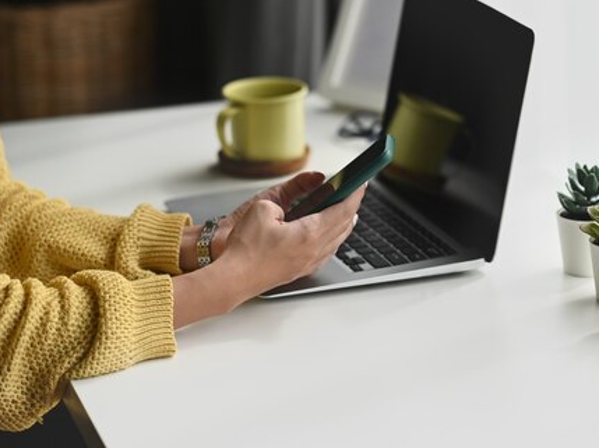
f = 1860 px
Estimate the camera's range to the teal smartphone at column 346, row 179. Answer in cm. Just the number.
161.3
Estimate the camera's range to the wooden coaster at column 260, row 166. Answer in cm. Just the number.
192.3
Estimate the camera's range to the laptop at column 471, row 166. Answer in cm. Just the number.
171.6
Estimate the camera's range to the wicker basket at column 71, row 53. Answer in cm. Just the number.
327.9
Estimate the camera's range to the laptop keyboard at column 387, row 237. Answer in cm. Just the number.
172.5
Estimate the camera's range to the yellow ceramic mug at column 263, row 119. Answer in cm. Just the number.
193.0
